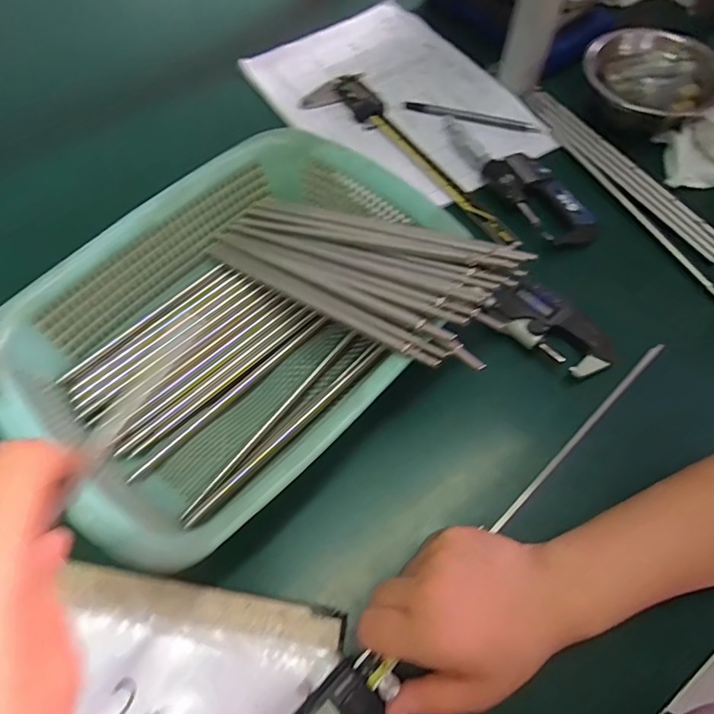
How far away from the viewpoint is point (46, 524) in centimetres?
15.3

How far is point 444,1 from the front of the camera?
1.770 ft

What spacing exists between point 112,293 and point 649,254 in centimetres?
43.2

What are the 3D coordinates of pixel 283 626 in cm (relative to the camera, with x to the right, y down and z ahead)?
(-4.4, 16.3, 29.4)

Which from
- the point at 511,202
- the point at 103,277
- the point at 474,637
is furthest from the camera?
the point at 511,202

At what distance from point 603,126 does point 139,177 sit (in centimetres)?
47.7

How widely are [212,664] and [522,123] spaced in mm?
525

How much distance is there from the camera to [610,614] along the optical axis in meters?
0.260

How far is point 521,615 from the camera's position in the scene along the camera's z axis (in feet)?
0.834

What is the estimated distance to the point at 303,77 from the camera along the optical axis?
0.519m

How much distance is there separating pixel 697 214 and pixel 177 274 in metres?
0.457

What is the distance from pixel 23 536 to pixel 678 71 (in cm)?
60.6

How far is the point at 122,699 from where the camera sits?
0.271 m

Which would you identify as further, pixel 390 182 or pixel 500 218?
pixel 500 218

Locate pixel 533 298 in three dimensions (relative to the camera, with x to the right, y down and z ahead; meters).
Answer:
(0.139, -0.046, 0.381)

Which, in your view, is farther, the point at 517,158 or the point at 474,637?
the point at 517,158

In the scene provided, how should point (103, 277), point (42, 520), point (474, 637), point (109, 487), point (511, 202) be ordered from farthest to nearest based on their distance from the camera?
point (511, 202) → point (103, 277) → point (109, 487) → point (474, 637) → point (42, 520)

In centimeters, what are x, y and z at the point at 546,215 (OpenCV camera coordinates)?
(17.1, -12.8, 43.7)

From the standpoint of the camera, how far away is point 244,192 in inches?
16.13

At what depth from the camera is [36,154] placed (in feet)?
1.623

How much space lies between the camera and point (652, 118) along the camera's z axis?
1.445 ft

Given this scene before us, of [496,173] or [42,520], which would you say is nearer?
[42,520]

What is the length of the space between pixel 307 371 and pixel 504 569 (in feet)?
0.629
